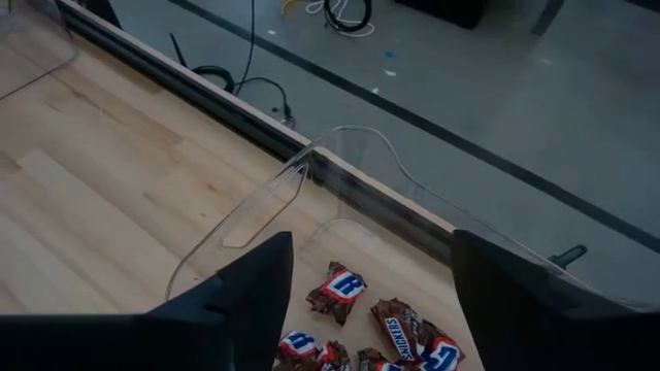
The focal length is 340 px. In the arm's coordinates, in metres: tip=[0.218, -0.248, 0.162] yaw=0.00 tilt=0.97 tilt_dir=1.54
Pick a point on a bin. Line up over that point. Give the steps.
Bin: pixel (300, 186)
Going straight down, the gripper lands at: (335, 337)
Error right in the image ≈ -0.033 m
Error up in the image ≈ 0.141 m
Image right, in the arm's axes = (cos(yaw), sin(yaw)) = (cos(0.00), sin(0.00)) = (1.000, 0.000)
Image up, in the arm's axes = (-sin(yaw), cos(yaw)) = (0.000, 1.000)
Move = error right × image right + error up × image up = -0.033 × (1.000, 0.000) + 0.141 × (0.000, 1.000) = (-0.033, 0.141) m
New position = tip + move = (0.218, -0.248) + (-0.033, 0.141) = (0.185, -0.107) m
Length of the move = √((-0.033)² + 0.141²) = 0.145 m
Lined up before moving (within 0.02 m)? 0.145 ≥ 0.02, so no
